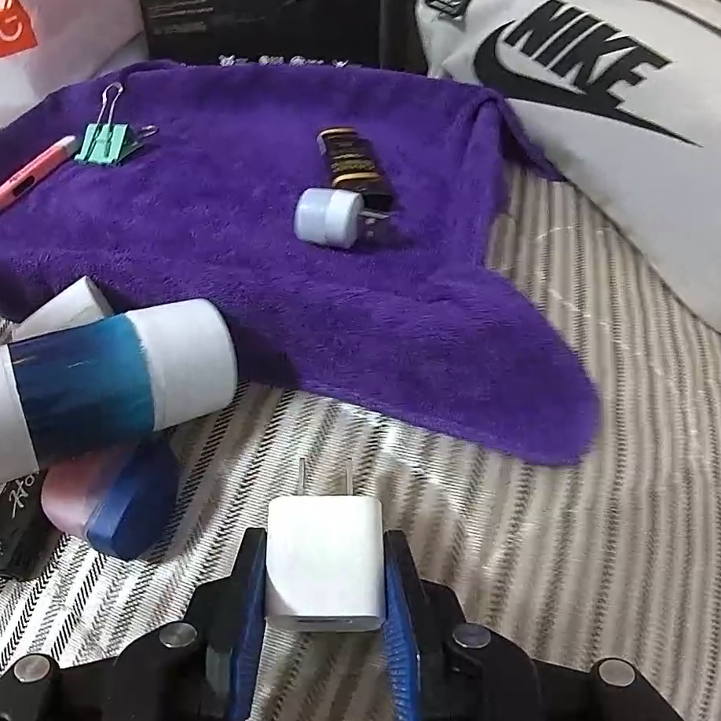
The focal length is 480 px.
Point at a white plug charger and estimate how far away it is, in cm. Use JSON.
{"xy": [324, 571], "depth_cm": 10.0}
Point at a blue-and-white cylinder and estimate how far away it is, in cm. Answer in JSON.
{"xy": [103, 382], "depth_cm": 11.4}
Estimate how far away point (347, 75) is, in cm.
24.0
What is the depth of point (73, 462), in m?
0.123
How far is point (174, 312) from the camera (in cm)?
13.1
